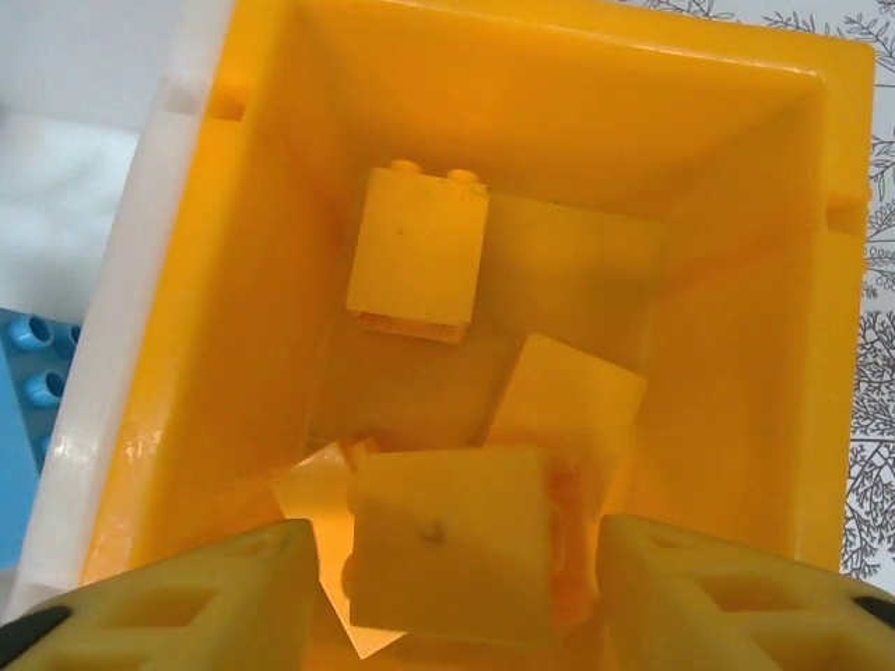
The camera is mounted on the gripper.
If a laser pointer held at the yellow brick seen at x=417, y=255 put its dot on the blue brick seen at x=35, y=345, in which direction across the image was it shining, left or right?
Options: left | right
left
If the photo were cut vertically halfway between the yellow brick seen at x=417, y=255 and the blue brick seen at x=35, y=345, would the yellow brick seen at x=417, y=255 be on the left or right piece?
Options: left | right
right
